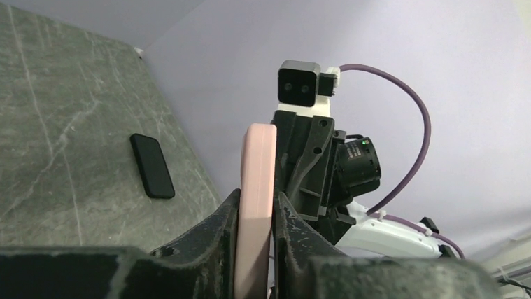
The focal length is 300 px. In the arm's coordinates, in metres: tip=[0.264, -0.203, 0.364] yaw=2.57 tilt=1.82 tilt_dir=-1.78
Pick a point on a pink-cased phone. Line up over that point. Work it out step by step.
Pink-cased phone: pixel (257, 158)
Where the gripper would land: below the image
Error right in the image ≈ -0.024 m
Error up in the image ≈ -0.019 m (as if seen from straight overhead; perspective puts the point's pixel above the landing spot)
Image right, in the arm's axes = (cos(yaw), sin(yaw)) = (cos(2.57), sin(2.57)) = (-0.841, 0.541)
Image up, in the arm's axes = (-sin(yaw), cos(yaw)) = (-0.541, -0.841)
Move = error right × image right + error up × image up = -0.024 × (-0.841, 0.541) + (-0.019) × (-0.541, -0.841) = (0.030, 0.003) m
Goal = tip + move = (0.264, -0.203) + (0.030, 0.003) = (0.294, -0.200) m
Distance to move = √(0.030² + 0.003²) = 0.030 m
Lined up before the move (within 0.02 m)? 0.030 ≥ 0.02, so no
